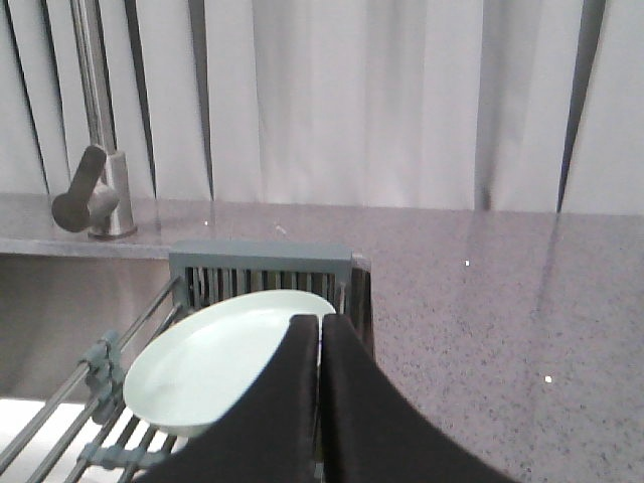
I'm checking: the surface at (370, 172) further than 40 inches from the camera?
no
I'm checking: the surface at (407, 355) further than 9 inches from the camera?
yes
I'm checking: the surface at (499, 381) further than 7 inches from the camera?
yes
